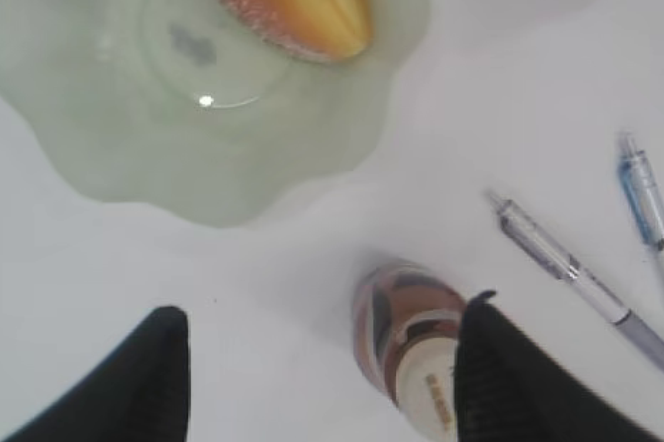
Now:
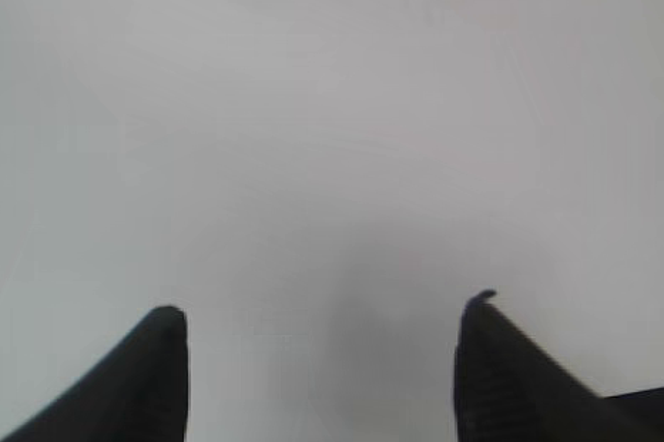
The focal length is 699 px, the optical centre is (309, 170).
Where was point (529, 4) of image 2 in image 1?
hidden
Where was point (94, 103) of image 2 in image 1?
out of view
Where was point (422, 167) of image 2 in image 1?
out of view
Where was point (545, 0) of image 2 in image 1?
hidden
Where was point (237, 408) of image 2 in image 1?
out of view
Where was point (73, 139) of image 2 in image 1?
out of view
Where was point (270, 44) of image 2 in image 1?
out of view
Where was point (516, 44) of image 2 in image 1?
out of view
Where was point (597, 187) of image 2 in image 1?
out of view
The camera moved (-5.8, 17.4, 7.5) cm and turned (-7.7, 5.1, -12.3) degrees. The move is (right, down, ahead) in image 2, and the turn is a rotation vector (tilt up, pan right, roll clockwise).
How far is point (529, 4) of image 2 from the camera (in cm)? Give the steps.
Match in image 1: hidden, so can't triangulate
Depth ≈ 32.8 cm
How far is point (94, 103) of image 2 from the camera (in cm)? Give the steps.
Match in image 1: out of view, so can't triangulate
Depth ≈ 32.7 cm
